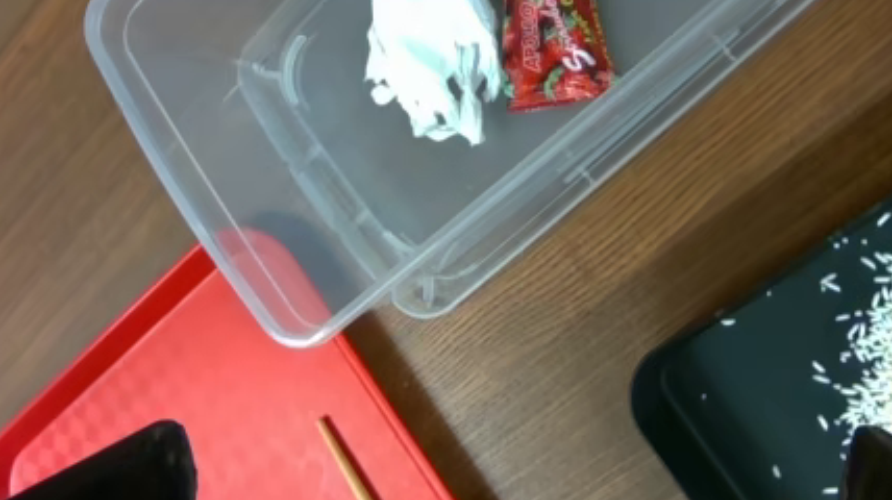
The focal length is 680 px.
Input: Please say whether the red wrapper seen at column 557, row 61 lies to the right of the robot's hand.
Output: Yes.
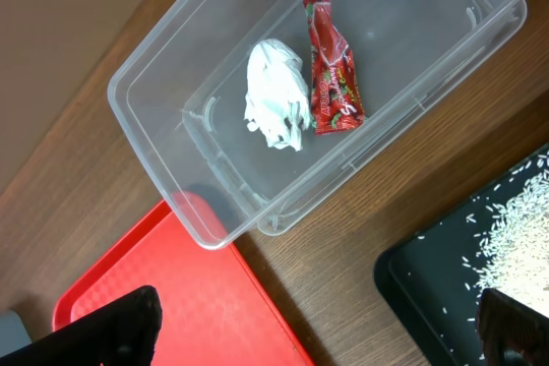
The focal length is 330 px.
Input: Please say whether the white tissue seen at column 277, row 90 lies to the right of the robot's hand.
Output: No.
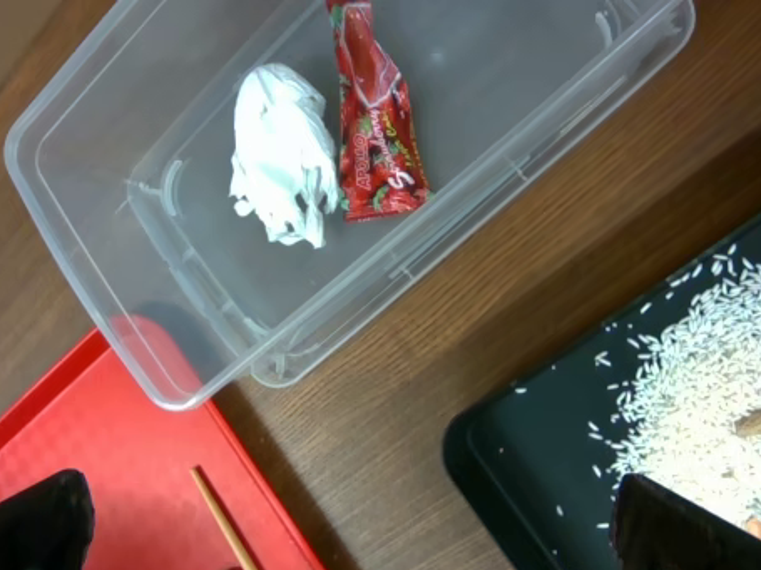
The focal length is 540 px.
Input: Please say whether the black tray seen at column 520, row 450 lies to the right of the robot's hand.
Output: Yes.
